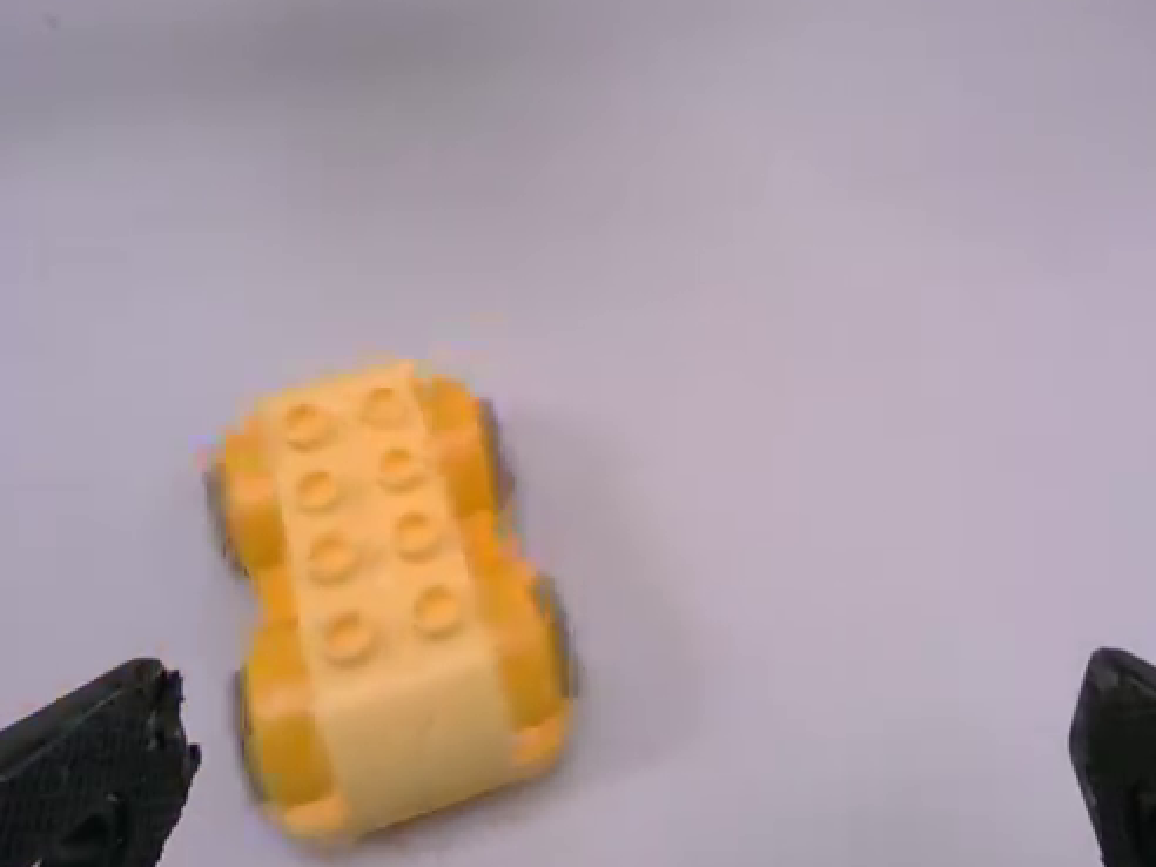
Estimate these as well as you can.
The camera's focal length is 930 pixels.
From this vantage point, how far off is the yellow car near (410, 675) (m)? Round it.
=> Maybe 0.17 metres.
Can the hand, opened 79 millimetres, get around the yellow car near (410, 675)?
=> Yes
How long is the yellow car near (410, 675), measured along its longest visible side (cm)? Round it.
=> close to 9 centimetres
